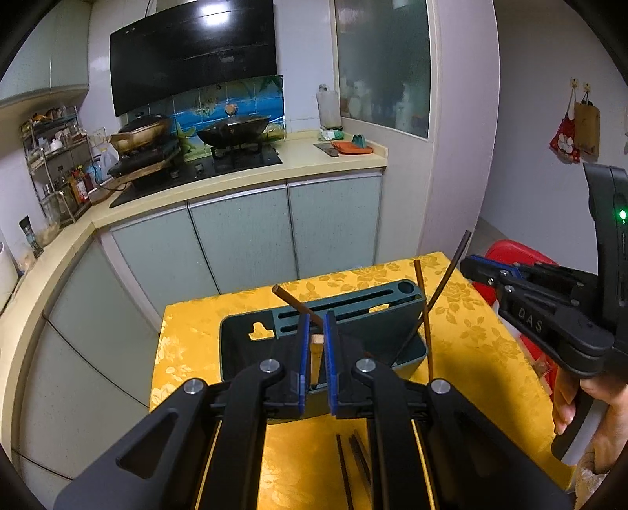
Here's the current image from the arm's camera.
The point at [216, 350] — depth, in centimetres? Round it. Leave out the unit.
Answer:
38
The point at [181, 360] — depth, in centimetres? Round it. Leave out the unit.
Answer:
36
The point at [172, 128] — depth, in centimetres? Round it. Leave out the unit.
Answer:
100
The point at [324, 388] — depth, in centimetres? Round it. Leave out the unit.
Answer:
22
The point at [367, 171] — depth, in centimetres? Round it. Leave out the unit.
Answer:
88
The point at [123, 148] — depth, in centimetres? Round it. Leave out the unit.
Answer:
69
